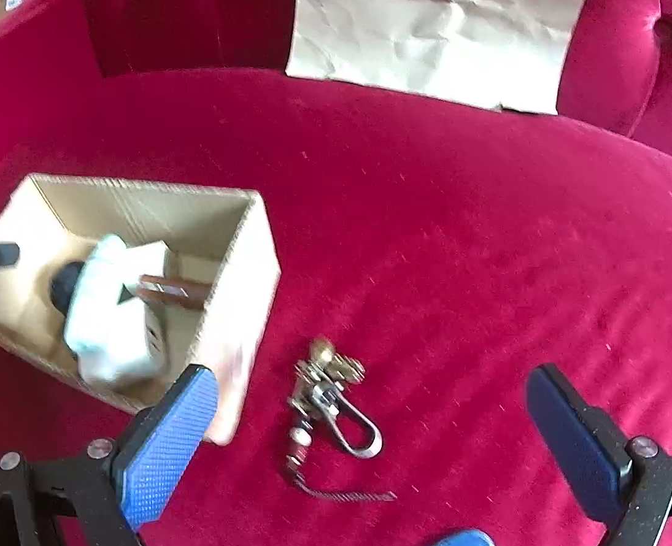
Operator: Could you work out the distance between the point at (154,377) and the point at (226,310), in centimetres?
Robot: Approximately 8.2cm.
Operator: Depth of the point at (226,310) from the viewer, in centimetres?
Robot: 16.7cm.
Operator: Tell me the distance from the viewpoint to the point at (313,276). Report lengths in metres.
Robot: 0.243m from the camera.
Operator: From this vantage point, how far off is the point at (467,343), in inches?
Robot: The point at (467,343) sits about 8.4in away.
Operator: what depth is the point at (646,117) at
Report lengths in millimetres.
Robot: I'd estimate 313mm.
